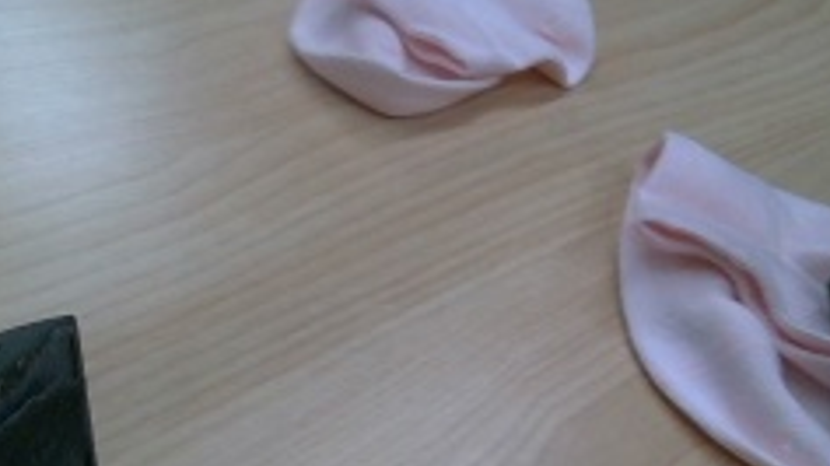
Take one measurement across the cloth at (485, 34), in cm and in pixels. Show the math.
True size ≈ 10.1 cm
Edges: (303, 0), (592, 55)
Apparent size = √((592 − 303)² + (55 − 0)²) = 294 px
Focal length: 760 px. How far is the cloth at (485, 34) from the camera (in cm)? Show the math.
Depth = focal length × true size / apparent size = 760 × 10.1 / 294 = 26.1 cm
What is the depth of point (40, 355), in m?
0.08
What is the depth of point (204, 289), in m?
0.18
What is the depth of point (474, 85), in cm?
23.7
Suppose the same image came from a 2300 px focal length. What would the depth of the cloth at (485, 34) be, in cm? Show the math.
Depth = focal length × true size / apparent size = 2300 × 10.1 / 294 = 79.0 cm
